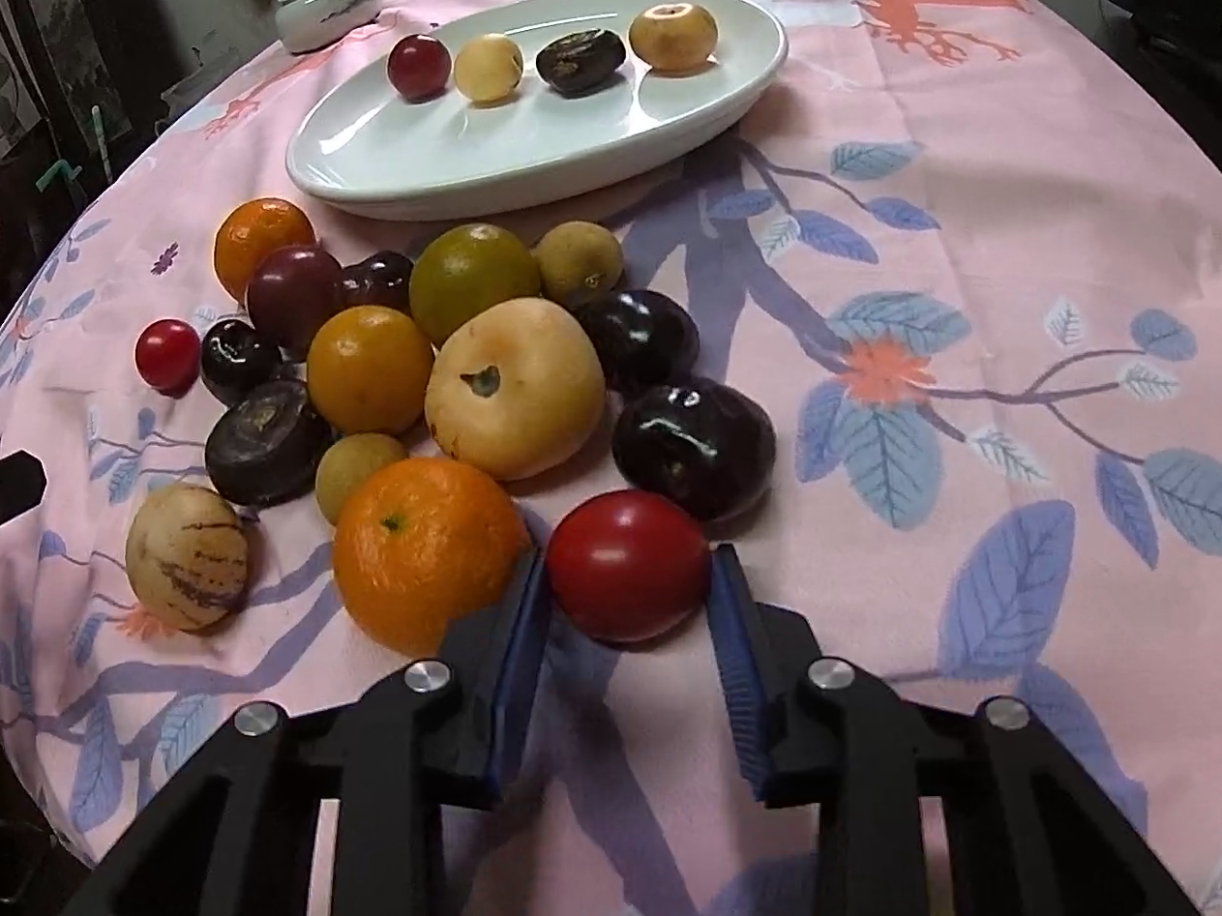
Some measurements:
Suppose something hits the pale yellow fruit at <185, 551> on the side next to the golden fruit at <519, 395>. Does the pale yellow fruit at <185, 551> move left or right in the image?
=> Left
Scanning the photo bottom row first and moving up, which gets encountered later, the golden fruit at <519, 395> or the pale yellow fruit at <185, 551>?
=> The golden fruit
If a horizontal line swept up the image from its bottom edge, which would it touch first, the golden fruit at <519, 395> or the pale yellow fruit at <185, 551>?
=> The pale yellow fruit
